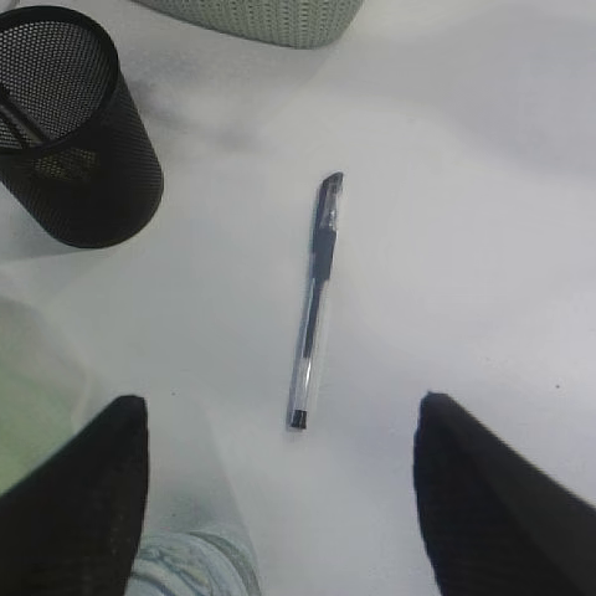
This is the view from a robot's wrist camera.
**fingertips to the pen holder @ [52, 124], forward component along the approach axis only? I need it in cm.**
25.6 cm

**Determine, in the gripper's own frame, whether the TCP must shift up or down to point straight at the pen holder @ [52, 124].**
Up

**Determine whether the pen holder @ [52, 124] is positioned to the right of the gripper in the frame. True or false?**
False

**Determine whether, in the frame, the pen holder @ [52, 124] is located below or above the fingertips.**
Above

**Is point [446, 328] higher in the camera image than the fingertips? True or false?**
True

